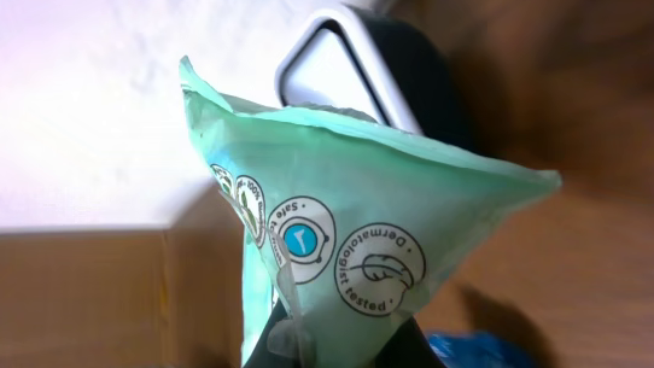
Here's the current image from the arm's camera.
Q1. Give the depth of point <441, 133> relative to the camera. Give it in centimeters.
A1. 19.8

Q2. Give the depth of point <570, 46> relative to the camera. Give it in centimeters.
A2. 18.7

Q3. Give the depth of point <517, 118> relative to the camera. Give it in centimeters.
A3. 21.0

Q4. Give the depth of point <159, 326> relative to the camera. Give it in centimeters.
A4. 87.9

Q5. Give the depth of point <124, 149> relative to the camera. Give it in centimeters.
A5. 49.4

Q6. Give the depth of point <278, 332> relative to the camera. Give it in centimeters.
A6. 6.9

